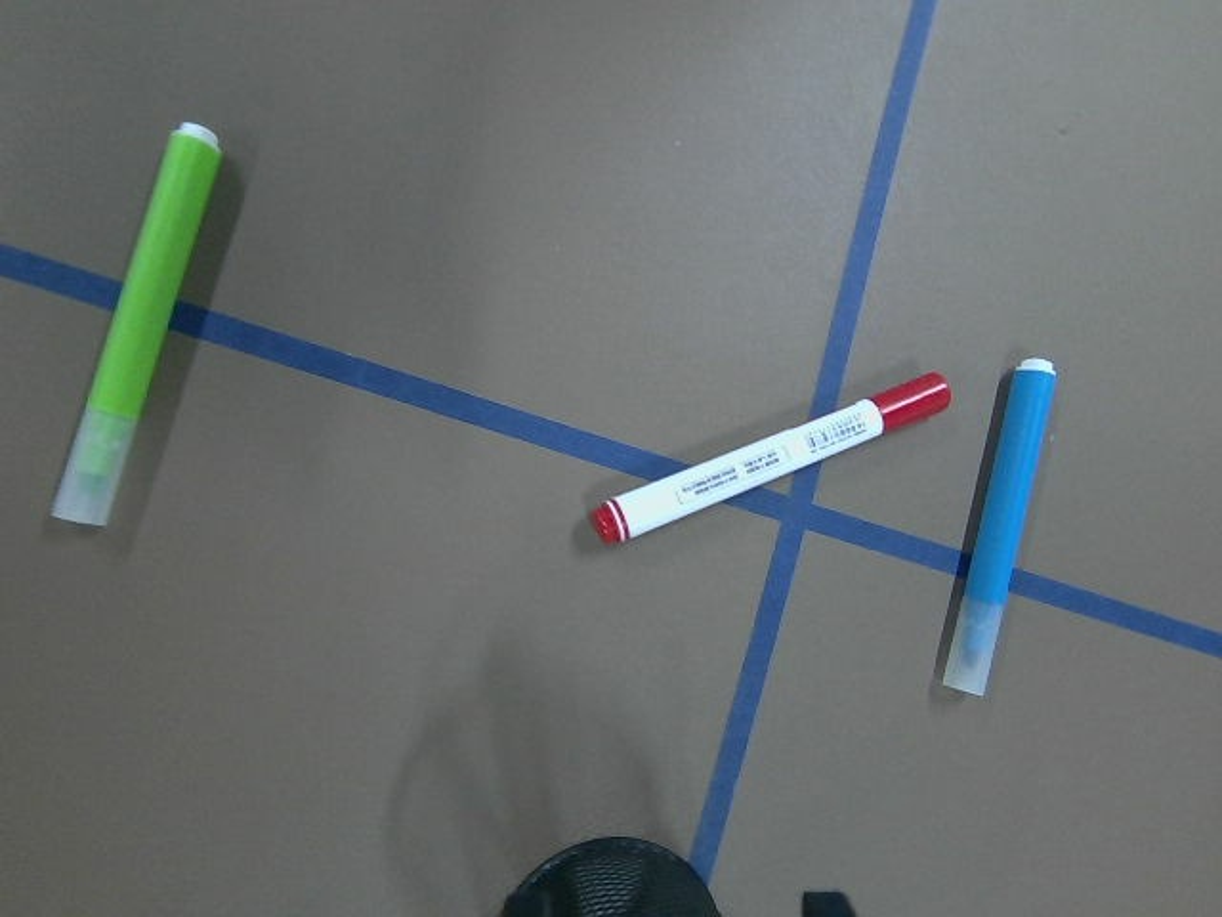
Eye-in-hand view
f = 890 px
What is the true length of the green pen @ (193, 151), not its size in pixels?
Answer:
It comes to about 13.2 cm.
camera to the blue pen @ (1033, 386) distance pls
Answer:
Maybe 34.6 cm.
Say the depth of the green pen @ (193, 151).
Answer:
Somewhere near 28.5 cm.
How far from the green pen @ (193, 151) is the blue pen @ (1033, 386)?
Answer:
They're about 31.4 cm apart.
